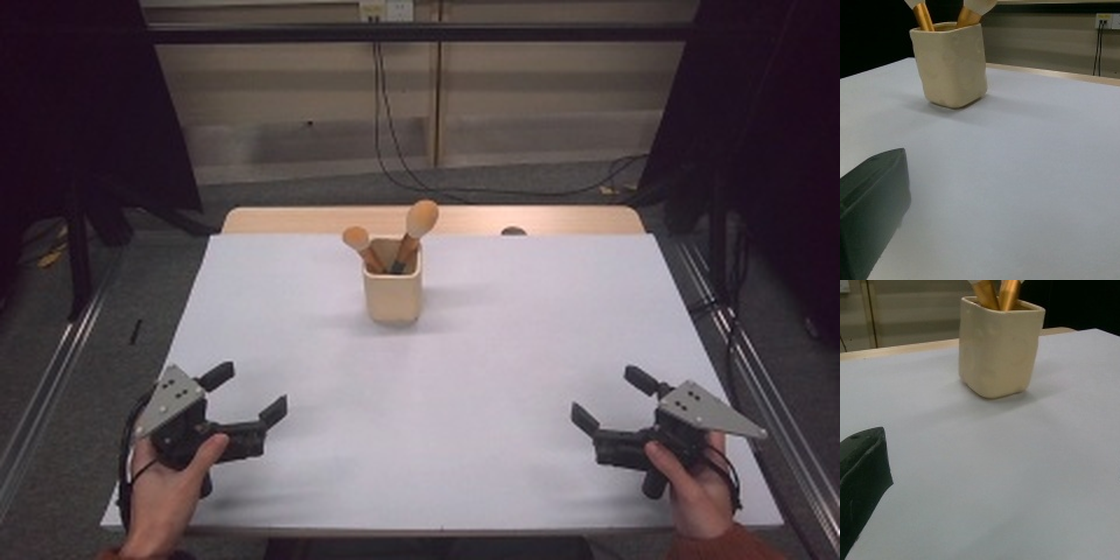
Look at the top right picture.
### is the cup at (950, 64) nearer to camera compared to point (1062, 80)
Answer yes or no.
Yes.

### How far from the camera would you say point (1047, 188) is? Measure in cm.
About 21.6 cm.

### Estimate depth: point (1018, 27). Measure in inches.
About 61.0 in.

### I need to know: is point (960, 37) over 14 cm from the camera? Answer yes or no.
Yes.

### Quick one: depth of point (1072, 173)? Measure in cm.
About 22.7 cm.

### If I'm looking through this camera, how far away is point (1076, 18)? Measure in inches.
About 52.3 in.

